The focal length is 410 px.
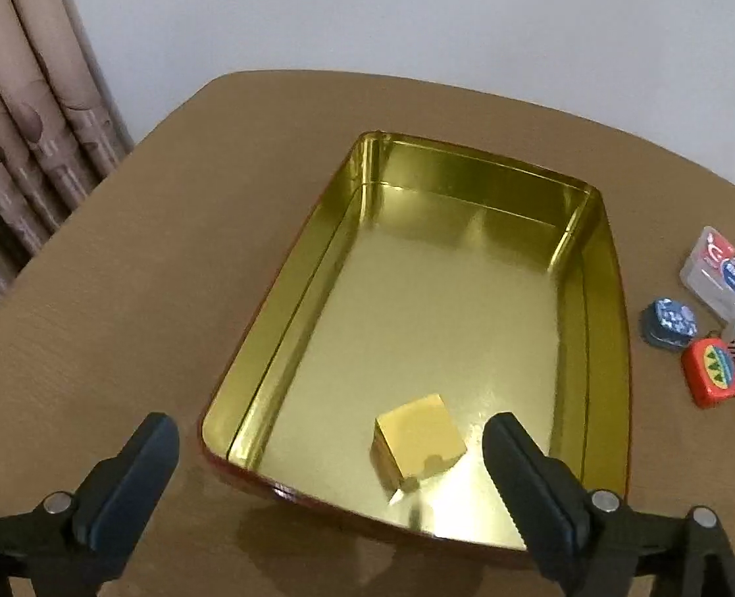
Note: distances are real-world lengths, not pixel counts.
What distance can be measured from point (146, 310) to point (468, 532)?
0.755 ft

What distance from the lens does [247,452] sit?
182 mm

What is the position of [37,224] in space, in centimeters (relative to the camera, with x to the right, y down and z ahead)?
(-57.3, -13.3, 52.6)

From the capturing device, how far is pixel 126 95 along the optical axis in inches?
21.54

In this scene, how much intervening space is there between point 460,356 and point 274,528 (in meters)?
0.130

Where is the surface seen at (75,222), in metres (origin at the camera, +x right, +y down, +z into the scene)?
(-0.268, -0.072, 0.299)

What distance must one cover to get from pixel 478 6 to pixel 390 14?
0.099 meters

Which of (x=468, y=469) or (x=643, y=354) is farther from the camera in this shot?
(x=643, y=354)

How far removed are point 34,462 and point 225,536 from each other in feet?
0.451

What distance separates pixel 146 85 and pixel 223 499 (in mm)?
638

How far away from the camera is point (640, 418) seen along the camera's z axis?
191 millimetres

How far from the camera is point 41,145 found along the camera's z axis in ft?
1.560

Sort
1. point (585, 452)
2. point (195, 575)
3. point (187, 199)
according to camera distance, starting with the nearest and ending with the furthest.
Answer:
point (195, 575) < point (585, 452) < point (187, 199)

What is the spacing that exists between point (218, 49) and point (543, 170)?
18.11 inches

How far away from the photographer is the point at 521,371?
0.208 meters

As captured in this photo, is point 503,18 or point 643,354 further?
point 503,18

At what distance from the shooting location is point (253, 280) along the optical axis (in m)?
0.250

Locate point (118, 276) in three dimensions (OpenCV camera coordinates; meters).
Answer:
(-0.182, -0.017, 0.256)

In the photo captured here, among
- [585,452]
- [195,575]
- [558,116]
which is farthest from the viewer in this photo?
[558,116]

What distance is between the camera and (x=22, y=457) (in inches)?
6.68

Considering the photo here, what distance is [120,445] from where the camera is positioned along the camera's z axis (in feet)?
0.598

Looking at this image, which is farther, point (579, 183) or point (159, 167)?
point (159, 167)

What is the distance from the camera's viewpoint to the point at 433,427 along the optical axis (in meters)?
0.160
